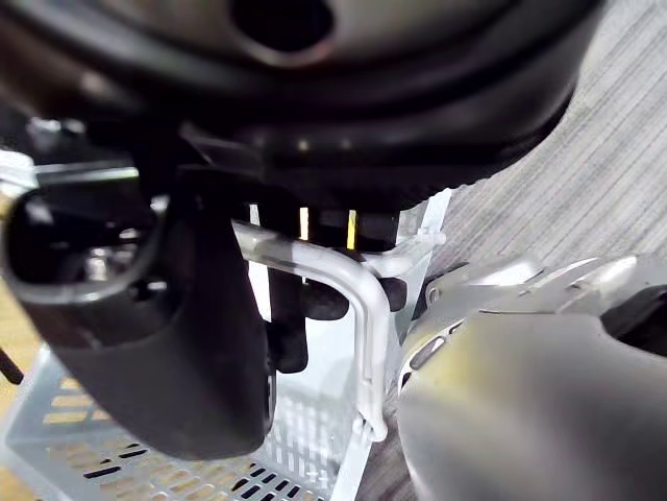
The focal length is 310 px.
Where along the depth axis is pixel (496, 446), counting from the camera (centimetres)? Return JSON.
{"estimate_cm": 10.9}
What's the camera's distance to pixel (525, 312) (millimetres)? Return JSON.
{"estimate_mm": 153}
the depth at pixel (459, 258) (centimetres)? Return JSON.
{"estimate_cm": 62.1}
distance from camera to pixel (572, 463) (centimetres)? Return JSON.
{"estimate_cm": 8.9}
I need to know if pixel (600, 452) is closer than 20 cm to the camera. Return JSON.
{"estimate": true}
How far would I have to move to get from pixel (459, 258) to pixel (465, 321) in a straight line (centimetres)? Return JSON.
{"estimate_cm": 46.8}
